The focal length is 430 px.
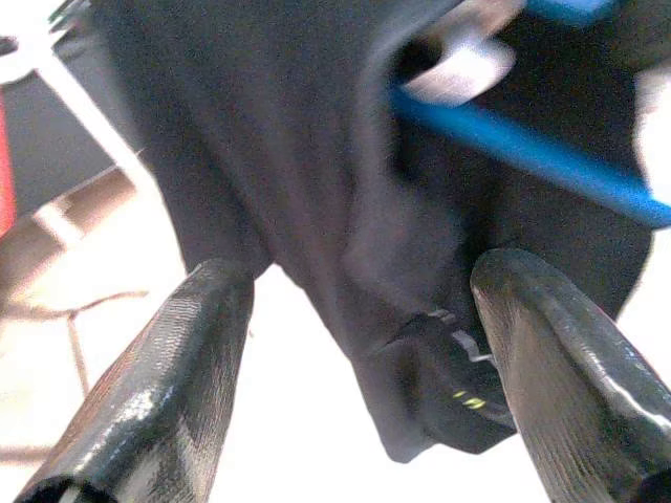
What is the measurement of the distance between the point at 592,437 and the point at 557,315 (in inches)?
0.75

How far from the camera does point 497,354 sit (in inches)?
3.35

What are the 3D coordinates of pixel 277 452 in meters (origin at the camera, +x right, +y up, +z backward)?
(-0.126, -0.404, -0.849)

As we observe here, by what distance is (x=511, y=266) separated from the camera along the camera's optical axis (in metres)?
0.088

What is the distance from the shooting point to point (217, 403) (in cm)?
6.8

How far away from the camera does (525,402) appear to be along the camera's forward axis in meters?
0.074

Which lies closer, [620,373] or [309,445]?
[620,373]

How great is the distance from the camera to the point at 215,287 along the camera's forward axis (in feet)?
0.266

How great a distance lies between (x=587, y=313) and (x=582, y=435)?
19mm

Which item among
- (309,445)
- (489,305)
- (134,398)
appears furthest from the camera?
(309,445)

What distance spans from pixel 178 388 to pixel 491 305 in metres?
0.063

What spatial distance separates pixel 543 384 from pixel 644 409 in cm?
1.6

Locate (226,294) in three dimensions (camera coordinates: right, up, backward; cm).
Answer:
(-2.2, -0.8, -8.1)

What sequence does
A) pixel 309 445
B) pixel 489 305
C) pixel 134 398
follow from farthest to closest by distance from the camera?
1. pixel 309 445
2. pixel 489 305
3. pixel 134 398

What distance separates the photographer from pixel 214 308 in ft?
0.247

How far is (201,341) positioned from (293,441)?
2.868 feet

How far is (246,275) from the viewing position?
0.093 meters

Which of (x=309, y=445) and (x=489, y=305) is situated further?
(x=309, y=445)

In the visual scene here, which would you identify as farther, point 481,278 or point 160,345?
point 481,278

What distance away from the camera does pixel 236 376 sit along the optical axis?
80 millimetres

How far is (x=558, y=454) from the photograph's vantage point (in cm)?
6.5

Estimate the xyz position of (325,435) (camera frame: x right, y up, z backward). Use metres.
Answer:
(-0.030, -0.371, -0.852)
